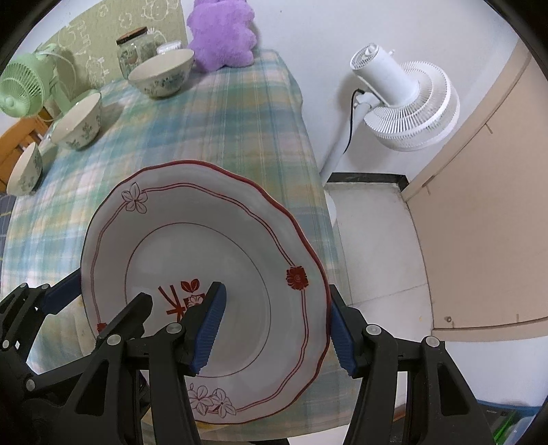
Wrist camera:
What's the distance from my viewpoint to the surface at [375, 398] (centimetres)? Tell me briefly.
The depth of the surface at [375, 398] is 4.2 cm.
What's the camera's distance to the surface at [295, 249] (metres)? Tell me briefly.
The surface at [295, 249] sits 0.100 m from the camera.
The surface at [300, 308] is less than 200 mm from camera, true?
Yes
